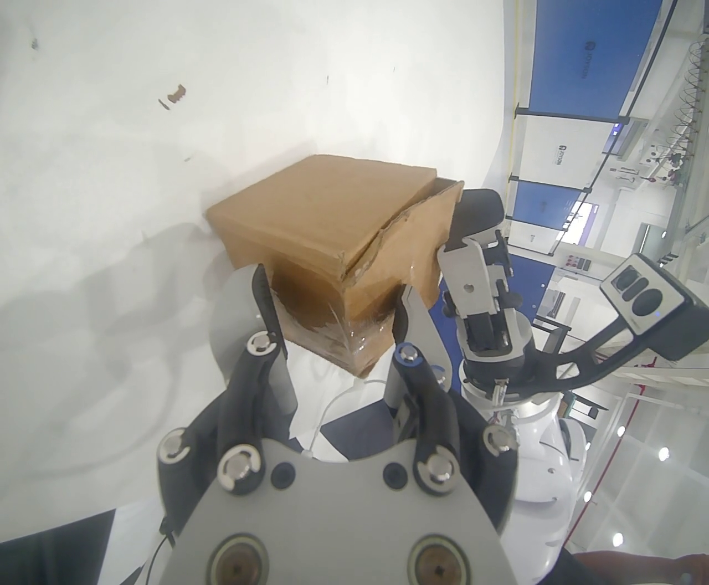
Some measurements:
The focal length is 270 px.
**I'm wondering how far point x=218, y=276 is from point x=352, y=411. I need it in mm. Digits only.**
330

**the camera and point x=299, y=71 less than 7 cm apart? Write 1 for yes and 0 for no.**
0

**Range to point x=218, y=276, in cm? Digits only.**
14.3

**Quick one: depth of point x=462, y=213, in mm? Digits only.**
228

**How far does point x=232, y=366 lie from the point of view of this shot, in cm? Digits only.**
9.6

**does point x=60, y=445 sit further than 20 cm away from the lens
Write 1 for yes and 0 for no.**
0

